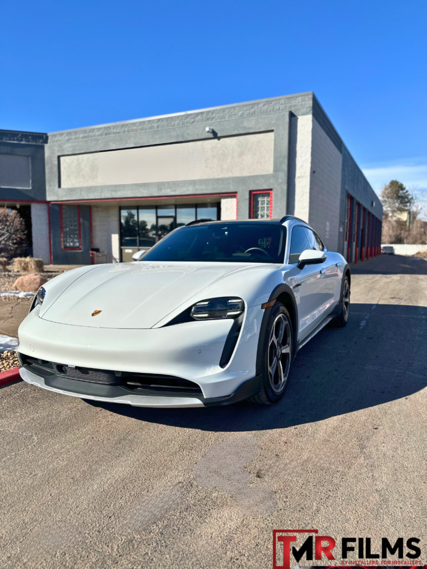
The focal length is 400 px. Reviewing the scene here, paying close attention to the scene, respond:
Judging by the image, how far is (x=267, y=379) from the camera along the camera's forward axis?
289 cm

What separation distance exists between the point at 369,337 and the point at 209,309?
3.63 meters

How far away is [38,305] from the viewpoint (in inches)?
129

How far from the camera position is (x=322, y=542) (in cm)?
179

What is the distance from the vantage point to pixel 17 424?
2.88m

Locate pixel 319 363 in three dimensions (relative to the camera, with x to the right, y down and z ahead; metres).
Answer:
(1.15, 0.86, 4.30)

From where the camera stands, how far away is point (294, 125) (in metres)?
14.2

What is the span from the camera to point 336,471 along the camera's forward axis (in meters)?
2.30

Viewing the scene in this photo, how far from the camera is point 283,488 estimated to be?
7.05ft

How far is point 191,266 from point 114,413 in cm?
136

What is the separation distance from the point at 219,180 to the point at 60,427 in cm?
1319

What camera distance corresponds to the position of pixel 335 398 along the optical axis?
132 inches

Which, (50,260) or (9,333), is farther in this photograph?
(50,260)

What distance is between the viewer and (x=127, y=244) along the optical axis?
19609mm

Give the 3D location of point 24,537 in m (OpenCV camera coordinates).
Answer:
(-0.87, 1.16, 1.82)

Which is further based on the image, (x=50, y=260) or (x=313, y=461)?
(x=50, y=260)

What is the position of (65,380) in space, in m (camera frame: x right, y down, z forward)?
(-0.99, 0.64, 2.66)

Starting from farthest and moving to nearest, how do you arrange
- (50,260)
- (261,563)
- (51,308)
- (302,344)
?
(50,260)
(302,344)
(51,308)
(261,563)

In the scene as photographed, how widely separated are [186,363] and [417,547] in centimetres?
144

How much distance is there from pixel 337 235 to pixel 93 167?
1237cm

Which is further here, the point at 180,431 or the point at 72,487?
the point at 180,431

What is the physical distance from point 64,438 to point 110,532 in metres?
1.00

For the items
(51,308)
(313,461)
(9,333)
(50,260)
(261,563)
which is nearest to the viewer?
(261,563)
